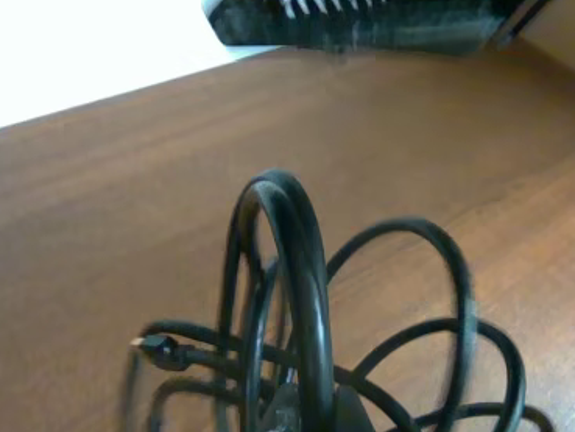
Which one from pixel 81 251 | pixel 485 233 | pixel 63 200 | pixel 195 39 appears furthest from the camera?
pixel 195 39

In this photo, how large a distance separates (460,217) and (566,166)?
0.781ft

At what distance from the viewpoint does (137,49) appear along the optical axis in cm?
68.2

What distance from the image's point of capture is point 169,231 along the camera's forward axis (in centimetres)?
56.9

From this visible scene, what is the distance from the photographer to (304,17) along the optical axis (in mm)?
134

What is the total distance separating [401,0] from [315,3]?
0.024m

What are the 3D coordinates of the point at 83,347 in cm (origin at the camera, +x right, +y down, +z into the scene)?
(-18.5, 12.0, 47.1)

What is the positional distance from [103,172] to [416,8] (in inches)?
21.20

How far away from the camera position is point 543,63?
933 mm

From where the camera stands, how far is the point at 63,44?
2.030ft

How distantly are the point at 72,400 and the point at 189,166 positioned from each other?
301 millimetres

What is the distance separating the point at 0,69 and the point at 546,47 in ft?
3.030

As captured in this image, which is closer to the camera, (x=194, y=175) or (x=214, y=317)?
(x=214, y=317)

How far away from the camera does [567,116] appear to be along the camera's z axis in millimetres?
829

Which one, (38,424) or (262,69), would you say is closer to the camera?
(38,424)

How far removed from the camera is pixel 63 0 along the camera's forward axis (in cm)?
58.6

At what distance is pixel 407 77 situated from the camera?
2.738 ft

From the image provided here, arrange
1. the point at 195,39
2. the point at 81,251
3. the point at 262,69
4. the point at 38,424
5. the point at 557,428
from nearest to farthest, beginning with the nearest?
the point at 38,424, the point at 557,428, the point at 81,251, the point at 195,39, the point at 262,69

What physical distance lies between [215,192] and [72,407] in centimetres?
27.8

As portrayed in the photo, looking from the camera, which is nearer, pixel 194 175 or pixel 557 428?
pixel 557 428

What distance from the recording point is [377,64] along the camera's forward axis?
0.847 meters

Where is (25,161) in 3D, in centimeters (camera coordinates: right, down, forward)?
(-30.1, -6.2, 60.9)

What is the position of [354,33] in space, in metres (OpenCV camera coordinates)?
(0.018, -0.049, 0.136)
